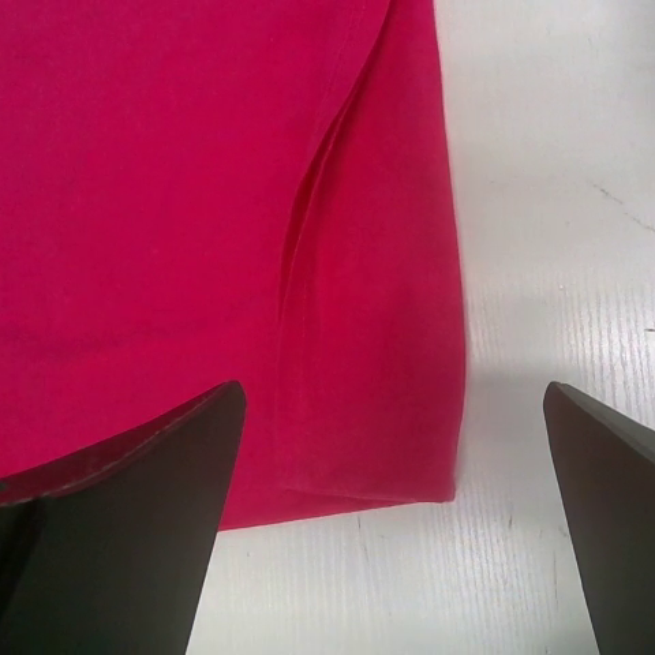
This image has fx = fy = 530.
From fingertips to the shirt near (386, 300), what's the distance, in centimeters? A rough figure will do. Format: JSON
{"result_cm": 15}
